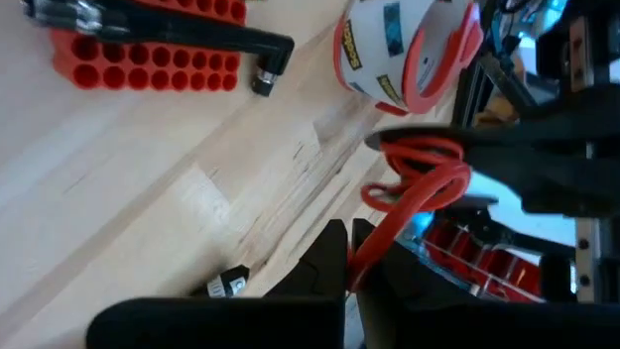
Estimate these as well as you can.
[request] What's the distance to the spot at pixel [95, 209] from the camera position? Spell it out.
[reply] Thirteen centimetres
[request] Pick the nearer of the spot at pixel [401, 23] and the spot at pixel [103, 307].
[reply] The spot at pixel [103, 307]
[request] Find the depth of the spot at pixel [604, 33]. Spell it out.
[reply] Nineteen centimetres
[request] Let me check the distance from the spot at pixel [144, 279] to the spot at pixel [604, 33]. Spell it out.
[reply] Thirty centimetres
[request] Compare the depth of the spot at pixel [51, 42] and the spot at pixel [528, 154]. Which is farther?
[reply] The spot at pixel [528, 154]
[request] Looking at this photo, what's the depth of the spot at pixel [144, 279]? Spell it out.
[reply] Seventeen centimetres
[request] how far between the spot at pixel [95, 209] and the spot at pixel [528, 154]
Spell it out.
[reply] Twenty-one centimetres
